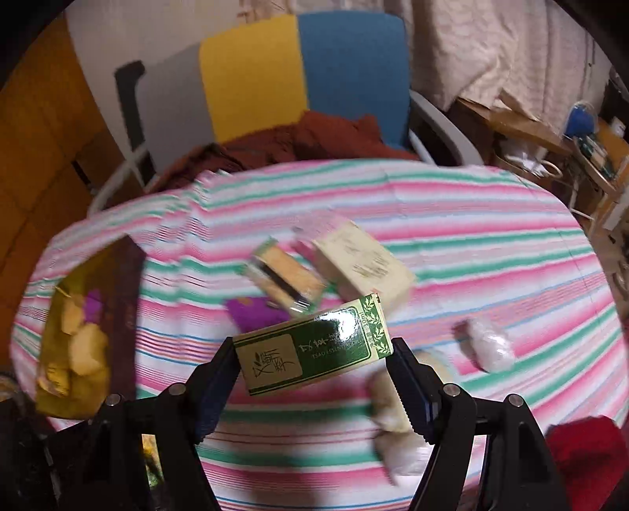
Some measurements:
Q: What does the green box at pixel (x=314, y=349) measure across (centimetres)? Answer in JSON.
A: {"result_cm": 3}
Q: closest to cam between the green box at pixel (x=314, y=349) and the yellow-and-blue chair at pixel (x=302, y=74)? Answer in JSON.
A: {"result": "green box"}
